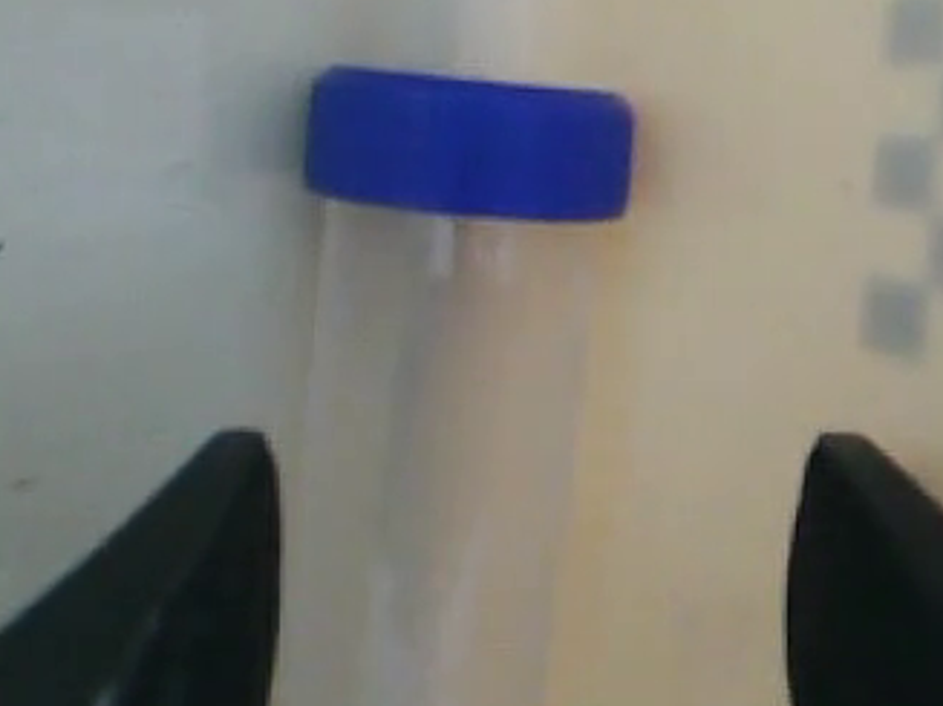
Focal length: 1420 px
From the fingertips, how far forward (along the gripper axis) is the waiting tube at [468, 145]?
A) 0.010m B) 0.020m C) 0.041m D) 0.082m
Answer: B
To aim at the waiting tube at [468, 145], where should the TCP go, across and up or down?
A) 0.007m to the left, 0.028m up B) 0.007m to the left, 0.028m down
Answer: A
